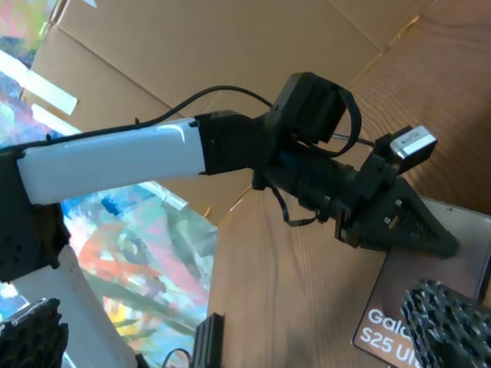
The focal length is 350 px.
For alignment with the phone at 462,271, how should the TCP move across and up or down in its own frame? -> 21.7 centimeters to the right, 12.6 centimeters down
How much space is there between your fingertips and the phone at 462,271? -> 31.0 centimeters
